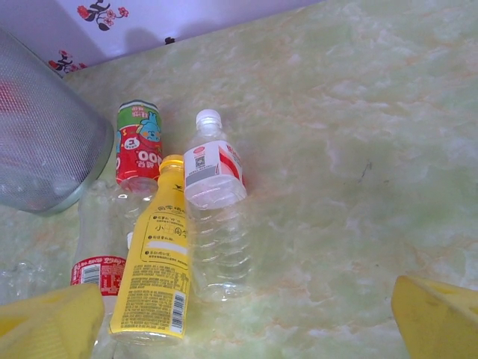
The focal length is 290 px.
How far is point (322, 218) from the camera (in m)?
0.291
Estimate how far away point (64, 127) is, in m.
0.432
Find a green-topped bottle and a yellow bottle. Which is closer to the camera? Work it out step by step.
Green-topped bottle: pixel (137, 146), depth ≈ 37.8 cm
Yellow bottle: pixel (157, 269), depth ≈ 26.6 cm
Depths: 26.6 < 37.8
Closer: yellow bottle
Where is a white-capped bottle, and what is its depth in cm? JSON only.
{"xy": [216, 210], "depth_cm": 31.8}
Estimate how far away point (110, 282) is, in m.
0.310
